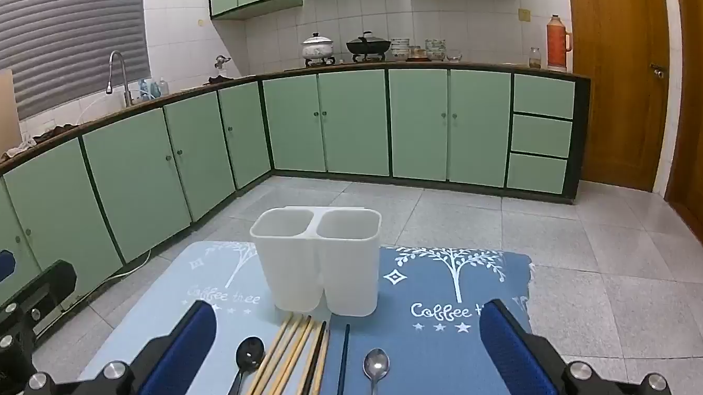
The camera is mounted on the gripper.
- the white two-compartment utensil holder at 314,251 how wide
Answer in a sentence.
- I'd say 14.3 centimeters.
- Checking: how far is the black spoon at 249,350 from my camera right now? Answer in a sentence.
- That's 34.1 centimeters.
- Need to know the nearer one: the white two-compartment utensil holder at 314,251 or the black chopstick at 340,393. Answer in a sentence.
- The black chopstick is the nearer one.
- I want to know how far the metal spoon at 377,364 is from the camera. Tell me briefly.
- Looks like 32.6 centimeters.
